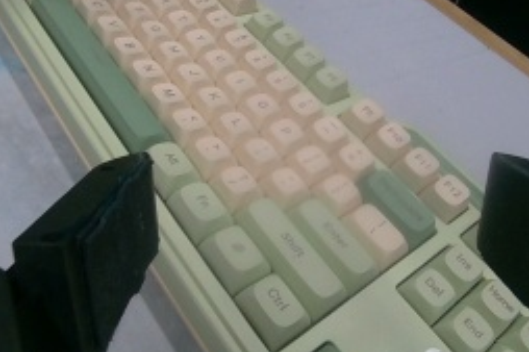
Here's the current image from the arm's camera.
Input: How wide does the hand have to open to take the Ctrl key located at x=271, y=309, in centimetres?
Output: 1.7 cm
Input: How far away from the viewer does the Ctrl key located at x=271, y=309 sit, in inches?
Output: 5.9 in
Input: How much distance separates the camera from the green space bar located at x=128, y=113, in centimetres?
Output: 19.2 cm
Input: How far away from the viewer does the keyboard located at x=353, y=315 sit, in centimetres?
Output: 16.4 cm
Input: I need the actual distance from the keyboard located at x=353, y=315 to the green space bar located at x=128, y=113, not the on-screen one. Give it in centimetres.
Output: 12.2 cm
